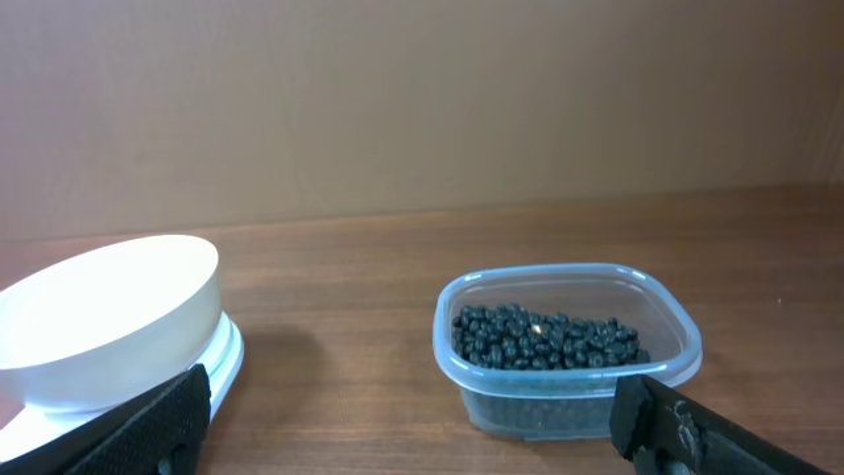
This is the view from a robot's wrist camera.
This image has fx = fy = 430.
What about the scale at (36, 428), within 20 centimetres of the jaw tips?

Nope

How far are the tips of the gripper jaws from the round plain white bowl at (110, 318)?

38.2 centimetres

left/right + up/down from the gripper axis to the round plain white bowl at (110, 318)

Left: 26.8 centimetres / down: 14.6 centimetres

